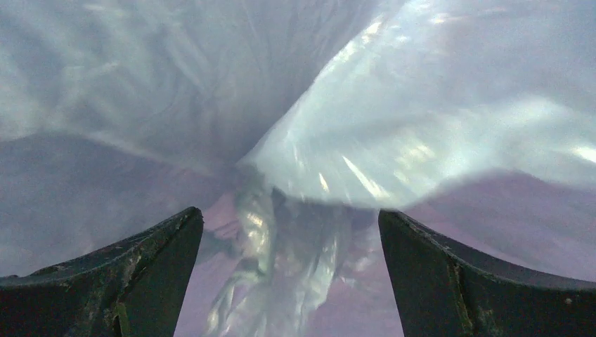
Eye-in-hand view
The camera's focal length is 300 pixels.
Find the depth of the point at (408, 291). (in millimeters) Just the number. 111
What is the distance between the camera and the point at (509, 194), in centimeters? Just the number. 25.2
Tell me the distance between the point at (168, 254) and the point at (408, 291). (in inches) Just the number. 3.5
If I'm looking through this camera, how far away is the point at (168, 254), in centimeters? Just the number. 10.8
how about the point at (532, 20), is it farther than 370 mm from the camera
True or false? False.
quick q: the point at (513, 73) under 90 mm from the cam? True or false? False.
